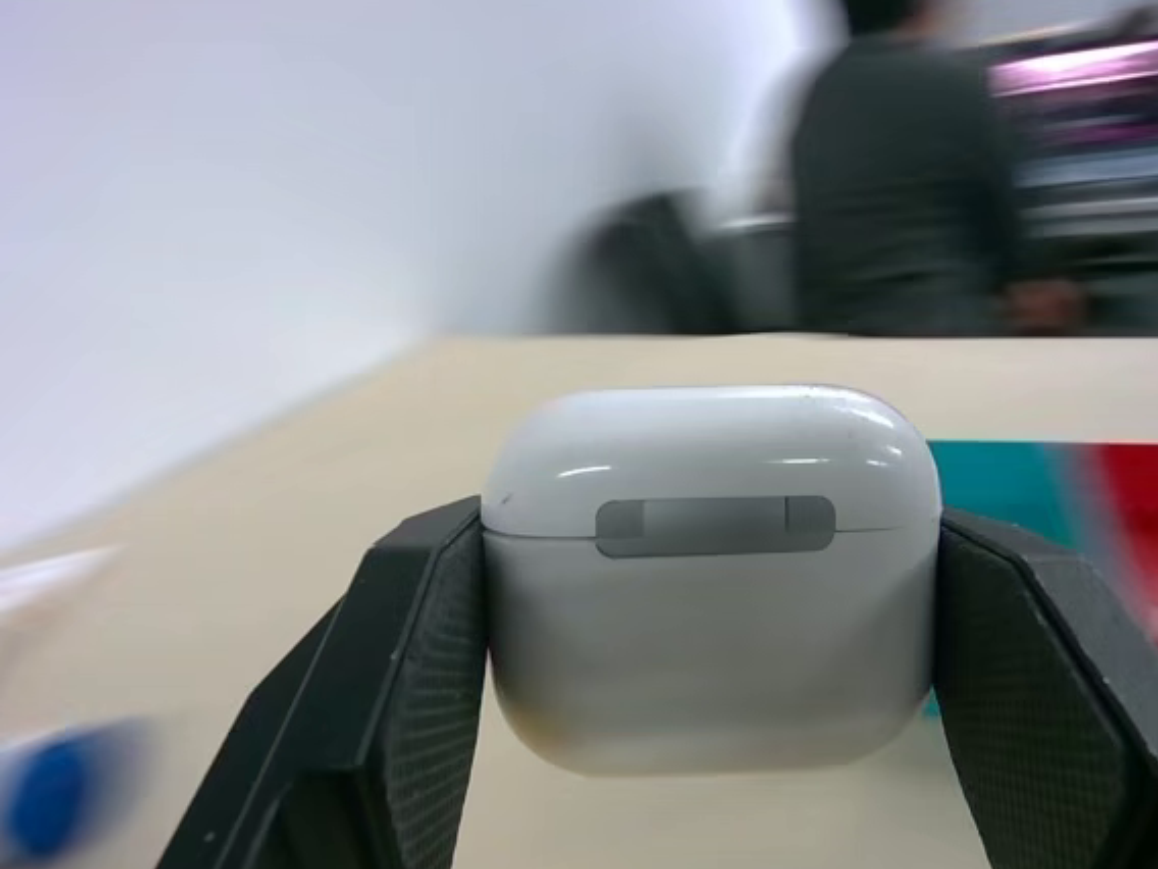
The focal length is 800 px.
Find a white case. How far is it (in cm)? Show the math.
Position in the image: (710, 576)
Edges: (490, 586), (934, 574)
Apparent size = √((934 - 490)² + (586 - 574)²) = 444 px
True size ≈ 4.9 cm
Distance from the camera = focal length · true size / apparent size = 800 · 4.9 / 444 = 8.8 cm
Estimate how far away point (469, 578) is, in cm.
8.6
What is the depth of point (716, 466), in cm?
8.5
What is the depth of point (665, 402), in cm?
9.2
